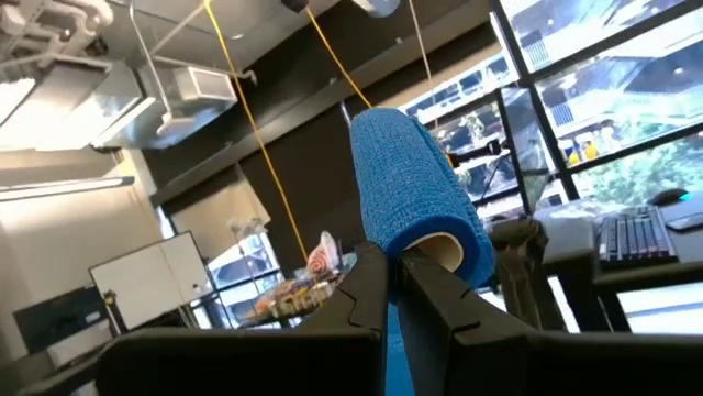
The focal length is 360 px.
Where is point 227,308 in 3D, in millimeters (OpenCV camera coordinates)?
(-1643, 1380, 4584)

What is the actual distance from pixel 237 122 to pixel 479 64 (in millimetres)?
2668

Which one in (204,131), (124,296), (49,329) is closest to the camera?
(49,329)

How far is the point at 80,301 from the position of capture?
2772mm

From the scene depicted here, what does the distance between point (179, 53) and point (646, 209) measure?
11.684 feet

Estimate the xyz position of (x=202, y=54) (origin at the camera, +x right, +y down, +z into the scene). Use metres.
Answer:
(-1.457, -1.409, 3.378)

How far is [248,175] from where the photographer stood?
4.200 meters

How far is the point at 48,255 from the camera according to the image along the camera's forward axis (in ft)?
11.724

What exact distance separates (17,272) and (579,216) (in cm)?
457.3

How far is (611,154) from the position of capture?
282.2 cm

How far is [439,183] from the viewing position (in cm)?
11.8

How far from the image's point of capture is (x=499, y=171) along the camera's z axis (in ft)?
9.868

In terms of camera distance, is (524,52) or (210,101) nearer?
(524,52)

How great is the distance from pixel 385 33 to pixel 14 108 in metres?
2.954

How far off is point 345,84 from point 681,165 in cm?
283.9

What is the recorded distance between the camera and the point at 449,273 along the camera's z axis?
0.273ft

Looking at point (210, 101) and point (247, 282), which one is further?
point (247, 282)

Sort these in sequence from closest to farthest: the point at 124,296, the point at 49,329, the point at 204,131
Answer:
the point at 49,329, the point at 124,296, the point at 204,131

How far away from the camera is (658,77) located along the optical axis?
8.649 feet

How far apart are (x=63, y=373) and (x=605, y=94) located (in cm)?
464.9

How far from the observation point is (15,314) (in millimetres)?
2495

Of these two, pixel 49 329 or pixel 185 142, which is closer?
pixel 49 329

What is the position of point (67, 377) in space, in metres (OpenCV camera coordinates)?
(-2.086, 1.276, 2.553)
